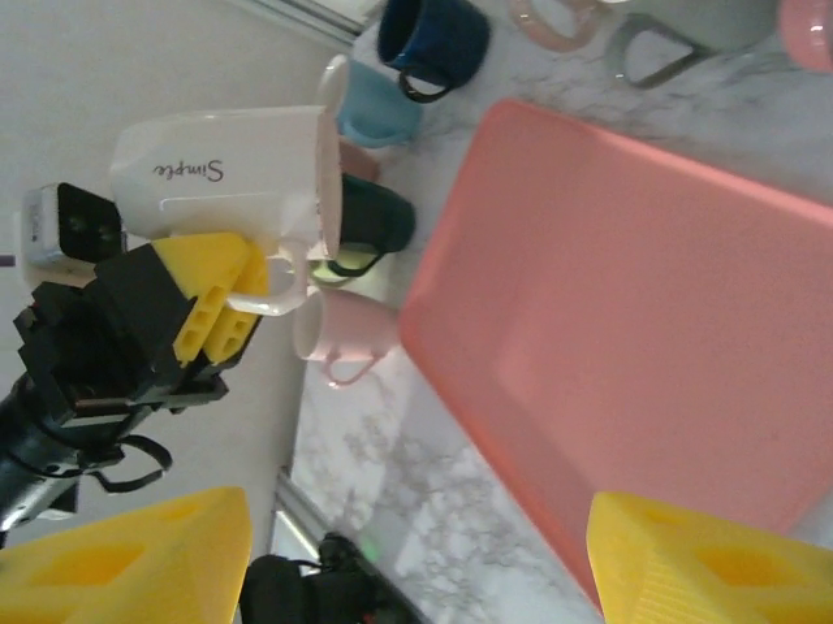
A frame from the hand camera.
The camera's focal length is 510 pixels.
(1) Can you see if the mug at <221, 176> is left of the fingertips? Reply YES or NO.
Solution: YES
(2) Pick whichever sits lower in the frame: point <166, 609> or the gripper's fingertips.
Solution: point <166, 609>
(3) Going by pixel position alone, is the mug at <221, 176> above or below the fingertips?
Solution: above
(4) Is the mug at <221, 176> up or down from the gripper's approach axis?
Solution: up
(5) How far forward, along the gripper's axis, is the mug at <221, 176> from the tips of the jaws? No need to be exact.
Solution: 18 cm
